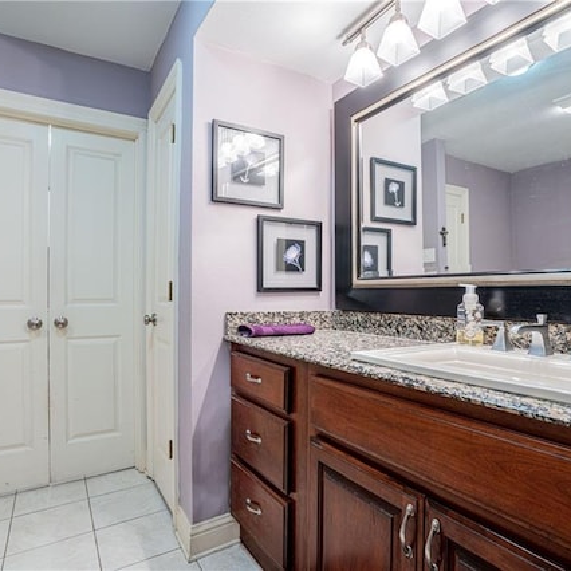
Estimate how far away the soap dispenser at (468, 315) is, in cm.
125.9
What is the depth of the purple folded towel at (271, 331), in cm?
159.8
